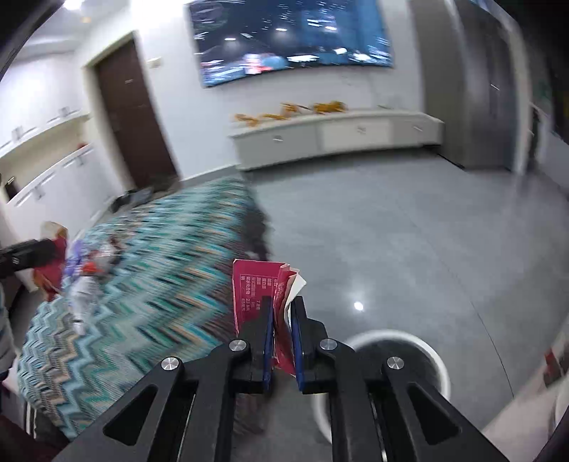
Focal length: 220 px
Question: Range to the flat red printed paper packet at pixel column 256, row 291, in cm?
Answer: 10.9 centimetres

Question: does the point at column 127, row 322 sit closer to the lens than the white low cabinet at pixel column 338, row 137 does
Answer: yes

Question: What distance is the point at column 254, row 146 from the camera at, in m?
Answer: 1.434 metres

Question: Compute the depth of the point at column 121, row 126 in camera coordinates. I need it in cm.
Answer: 180.4 centimetres

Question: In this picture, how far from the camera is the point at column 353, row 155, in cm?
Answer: 173.9 centimetres

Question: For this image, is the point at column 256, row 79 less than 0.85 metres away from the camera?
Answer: no

